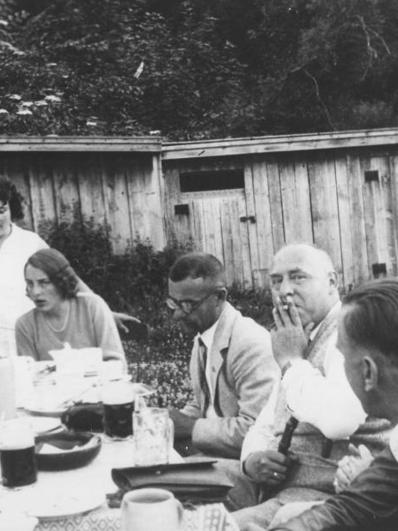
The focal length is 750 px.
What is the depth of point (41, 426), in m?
3.11
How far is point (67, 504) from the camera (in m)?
2.26
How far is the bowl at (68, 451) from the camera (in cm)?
266.8
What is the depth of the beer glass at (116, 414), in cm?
298.8
